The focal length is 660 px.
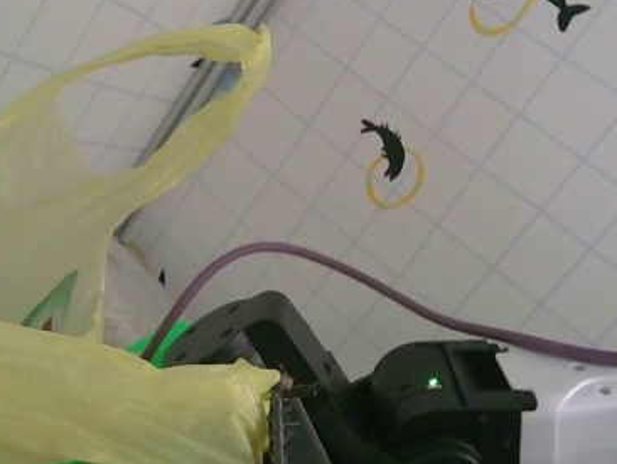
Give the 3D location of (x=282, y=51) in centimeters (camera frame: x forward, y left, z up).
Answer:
(88.0, 3.6, 24.3)

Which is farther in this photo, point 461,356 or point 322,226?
point 322,226

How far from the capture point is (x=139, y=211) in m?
0.97

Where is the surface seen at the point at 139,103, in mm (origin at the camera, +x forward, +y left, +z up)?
(845, 222, 168)

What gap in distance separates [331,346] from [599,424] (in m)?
0.56

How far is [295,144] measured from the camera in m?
0.88

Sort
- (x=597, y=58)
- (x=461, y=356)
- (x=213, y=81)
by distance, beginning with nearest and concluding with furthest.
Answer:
(x=461, y=356) → (x=597, y=58) → (x=213, y=81)

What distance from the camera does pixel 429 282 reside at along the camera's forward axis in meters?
0.82

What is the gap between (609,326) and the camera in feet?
2.47

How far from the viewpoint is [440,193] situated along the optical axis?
811 millimetres

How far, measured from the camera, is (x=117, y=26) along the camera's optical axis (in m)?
0.72

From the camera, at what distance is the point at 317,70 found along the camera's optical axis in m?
0.86

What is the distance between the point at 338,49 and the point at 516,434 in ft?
2.08

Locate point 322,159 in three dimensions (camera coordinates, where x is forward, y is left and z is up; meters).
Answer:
(0.864, -0.018, 0.095)

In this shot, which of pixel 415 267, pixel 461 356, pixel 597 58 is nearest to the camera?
pixel 461 356

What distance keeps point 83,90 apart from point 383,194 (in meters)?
0.39

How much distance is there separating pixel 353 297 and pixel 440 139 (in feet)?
0.74

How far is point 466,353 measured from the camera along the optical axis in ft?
1.17

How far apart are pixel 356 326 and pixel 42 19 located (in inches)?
20.27

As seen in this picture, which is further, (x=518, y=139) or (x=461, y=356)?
(x=518, y=139)

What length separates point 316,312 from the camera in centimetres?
87.2

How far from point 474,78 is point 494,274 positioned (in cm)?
23.1

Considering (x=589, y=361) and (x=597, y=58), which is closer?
(x=589, y=361)
